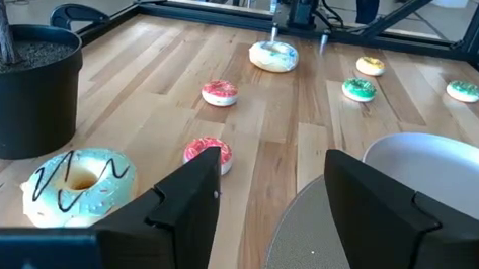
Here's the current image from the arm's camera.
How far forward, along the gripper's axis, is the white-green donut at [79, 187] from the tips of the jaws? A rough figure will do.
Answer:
roughly 13 cm
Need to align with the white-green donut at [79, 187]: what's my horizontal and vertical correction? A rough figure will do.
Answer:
15 cm left and 10 cm down
